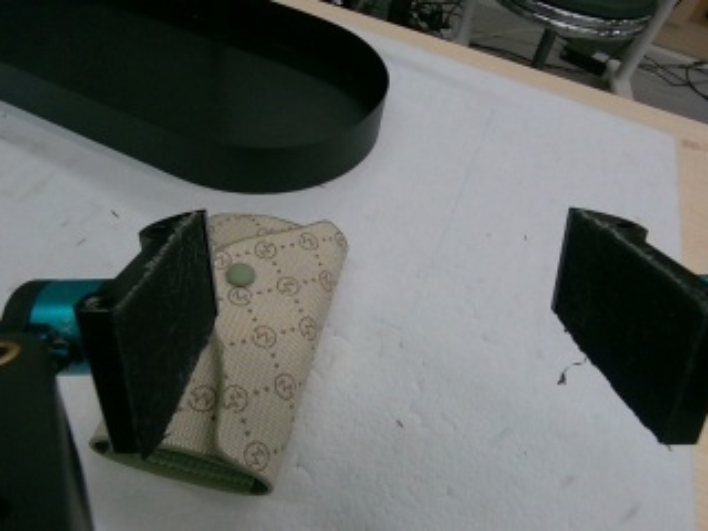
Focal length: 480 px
<question>Depth comparison between the spot at pixel (191, 224) and the beige monogram pouch at pixel (264, 321): which is farther?</question>
<answer>The beige monogram pouch at pixel (264, 321)</answer>
<question>Looking at this photo, what's the depth of the spot at pixel (538, 54)? A rough figure will do. Don't use digits.</question>
<answer>One thousand fifty-five millimetres</answer>
<question>Which is at less depth: the spot at pixel (302, 182) or the spot at pixel (363, 23)?</question>
<answer>The spot at pixel (302, 182)</answer>
<question>Can you estimate how far the spot at pixel (363, 23) is from the beige monogram pouch at pixel (264, 321)? A rough figure will do. Don't use digits.</question>
<answer>Three hundred thirty-seven millimetres</answer>
<question>Tell me the distance from the viewpoint to the spot at pixel (501, 204). A rough figure will do. Don't use digits.</question>
<answer>Two hundred seventy-three millimetres</answer>
